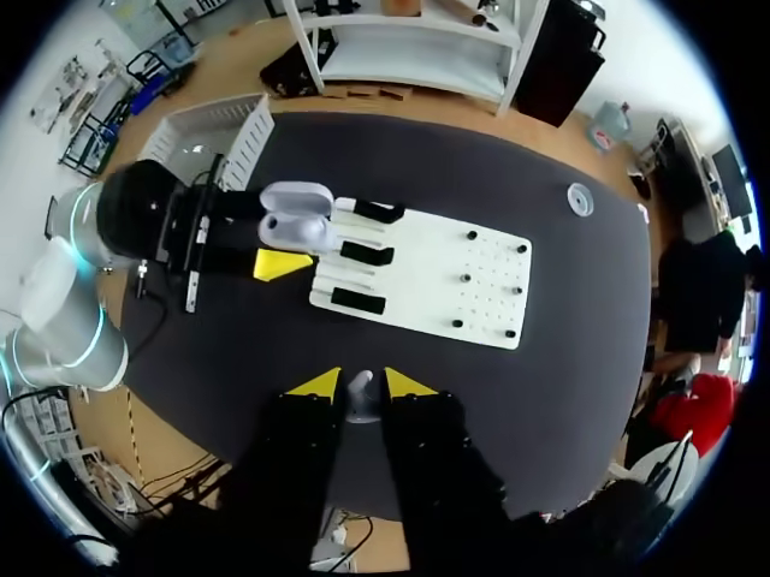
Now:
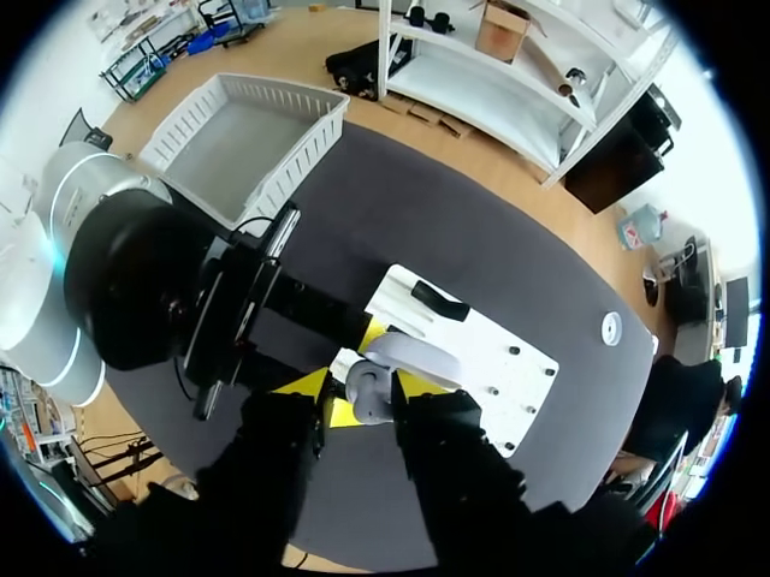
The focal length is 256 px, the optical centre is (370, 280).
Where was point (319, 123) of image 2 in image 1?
[248, 119]
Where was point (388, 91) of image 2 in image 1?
[324, 82]
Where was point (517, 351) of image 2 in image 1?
[475, 235]
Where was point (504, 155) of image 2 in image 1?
[452, 101]
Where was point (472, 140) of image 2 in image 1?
[416, 97]
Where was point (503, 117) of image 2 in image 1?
[436, 67]
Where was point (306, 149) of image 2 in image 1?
[246, 142]
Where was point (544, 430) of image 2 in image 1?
[542, 310]
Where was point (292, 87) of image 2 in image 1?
[225, 103]
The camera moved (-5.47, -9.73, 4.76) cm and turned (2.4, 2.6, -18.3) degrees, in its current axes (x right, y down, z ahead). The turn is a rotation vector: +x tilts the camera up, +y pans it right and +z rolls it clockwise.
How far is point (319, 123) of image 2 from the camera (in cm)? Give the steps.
Match in image 1: (248, 119)
Lens distortion: too large to triangulate
Depth ≈ 27.3 cm
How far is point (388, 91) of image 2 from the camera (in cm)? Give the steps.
Match in image 1: (324, 82)
Lens distortion: too large to triangulate
Depth ≈ 127.2 cm
